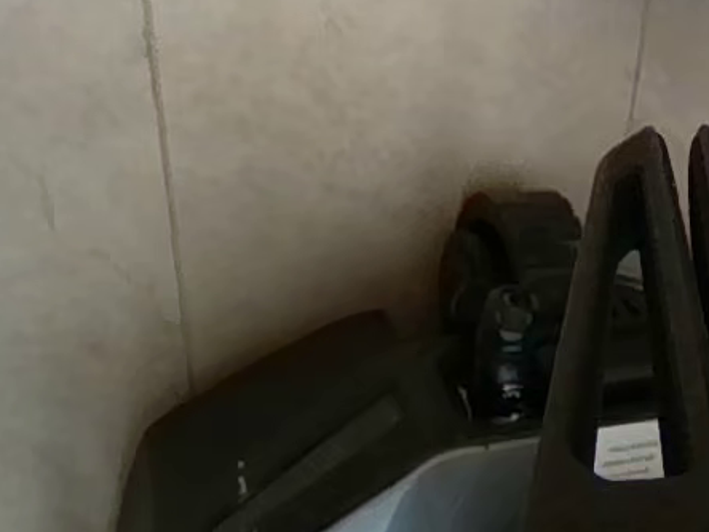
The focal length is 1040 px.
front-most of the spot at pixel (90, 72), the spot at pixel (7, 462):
The spot at pixel (90, 72)
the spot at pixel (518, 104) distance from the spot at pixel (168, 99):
22.4 cm
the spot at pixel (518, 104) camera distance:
70.5 cm
